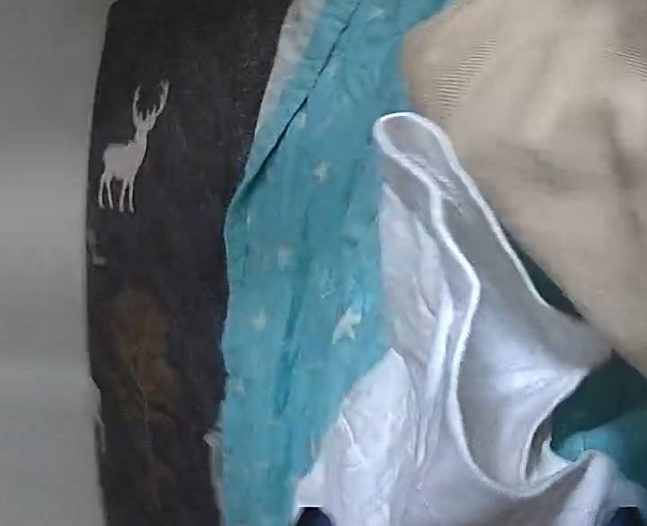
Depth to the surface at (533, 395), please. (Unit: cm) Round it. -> 11 cm
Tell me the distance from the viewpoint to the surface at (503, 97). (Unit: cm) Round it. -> 10 cm
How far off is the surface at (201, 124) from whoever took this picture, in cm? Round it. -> 82 cm
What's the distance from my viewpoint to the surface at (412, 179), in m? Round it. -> 0.12 m
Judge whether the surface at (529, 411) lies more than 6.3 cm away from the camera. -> yes
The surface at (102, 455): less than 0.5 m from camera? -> no
